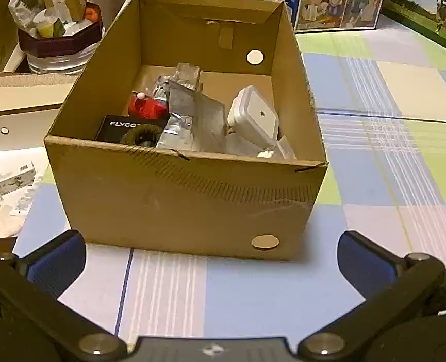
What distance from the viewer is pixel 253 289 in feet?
1.124

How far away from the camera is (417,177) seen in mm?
459

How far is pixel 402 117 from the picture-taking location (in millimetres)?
547

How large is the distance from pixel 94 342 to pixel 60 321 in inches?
0.41

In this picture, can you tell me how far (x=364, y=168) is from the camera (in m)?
0.465

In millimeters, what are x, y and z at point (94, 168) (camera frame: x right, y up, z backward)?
(-98, 8, -281)

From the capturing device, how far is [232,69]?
578 mm

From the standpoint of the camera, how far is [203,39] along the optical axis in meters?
0.543

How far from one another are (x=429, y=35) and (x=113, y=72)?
72.5cm

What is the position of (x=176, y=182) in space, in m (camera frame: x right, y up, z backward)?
(-0.035, -0.001, -0.288)

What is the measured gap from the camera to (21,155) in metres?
0.780

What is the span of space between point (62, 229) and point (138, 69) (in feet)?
0.978

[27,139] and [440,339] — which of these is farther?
[27,139]

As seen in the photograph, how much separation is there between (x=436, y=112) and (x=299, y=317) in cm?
44.3

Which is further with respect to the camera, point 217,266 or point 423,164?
point 423,164

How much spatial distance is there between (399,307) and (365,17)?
2.624 ft

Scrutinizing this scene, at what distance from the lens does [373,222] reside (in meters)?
0.405

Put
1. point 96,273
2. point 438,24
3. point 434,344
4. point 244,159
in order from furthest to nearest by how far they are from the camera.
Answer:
point 438,24, point 96,273, point 244,159, point 434,344

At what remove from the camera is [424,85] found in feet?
2.038

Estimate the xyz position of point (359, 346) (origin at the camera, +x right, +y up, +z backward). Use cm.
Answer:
(2.4, -3.0, -6.1)

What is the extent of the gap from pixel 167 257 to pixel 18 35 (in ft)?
3.724

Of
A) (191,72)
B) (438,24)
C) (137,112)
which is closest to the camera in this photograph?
(137,112)

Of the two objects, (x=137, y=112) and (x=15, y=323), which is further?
(x=137, y=112)
